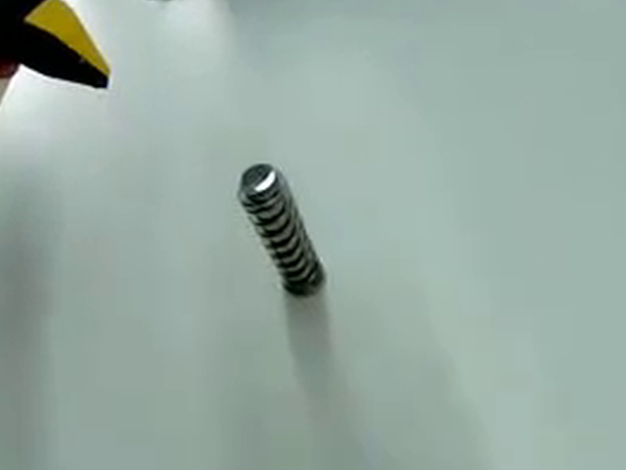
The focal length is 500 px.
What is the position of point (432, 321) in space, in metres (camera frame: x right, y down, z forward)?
(0.042, 0.030, 0.169)

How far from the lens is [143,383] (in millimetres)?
183

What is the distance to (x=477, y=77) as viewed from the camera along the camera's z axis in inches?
9.65

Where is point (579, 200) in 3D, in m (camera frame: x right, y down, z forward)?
(0.109, -0.017, 0.185)

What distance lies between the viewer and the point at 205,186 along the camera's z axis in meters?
0.239

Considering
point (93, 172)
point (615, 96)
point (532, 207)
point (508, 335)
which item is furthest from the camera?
point (93, 172)

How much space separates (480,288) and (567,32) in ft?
0.633

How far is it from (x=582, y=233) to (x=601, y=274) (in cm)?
1.9

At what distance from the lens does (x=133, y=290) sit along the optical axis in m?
0.212

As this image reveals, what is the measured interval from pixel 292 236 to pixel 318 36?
0.189 meters

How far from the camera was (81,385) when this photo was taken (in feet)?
0.619

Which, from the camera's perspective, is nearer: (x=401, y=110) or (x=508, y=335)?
(x=508, y=335)

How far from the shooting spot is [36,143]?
12.59 inches

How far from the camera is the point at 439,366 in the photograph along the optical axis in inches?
6.25

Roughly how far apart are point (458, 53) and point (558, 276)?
0.152 m

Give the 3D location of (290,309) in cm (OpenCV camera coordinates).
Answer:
(-0.9, 2.8, 18.6)

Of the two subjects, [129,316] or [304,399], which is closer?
[304,399]

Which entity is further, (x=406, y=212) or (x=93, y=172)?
(x=93, y=172)

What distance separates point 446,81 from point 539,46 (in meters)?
0.067

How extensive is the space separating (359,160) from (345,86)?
59mm

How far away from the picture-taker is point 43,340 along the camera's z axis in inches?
8.24

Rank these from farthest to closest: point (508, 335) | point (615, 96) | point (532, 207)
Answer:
point (615, 96)
point (532, 207)
point (508, 335)

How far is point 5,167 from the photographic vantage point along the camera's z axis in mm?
316
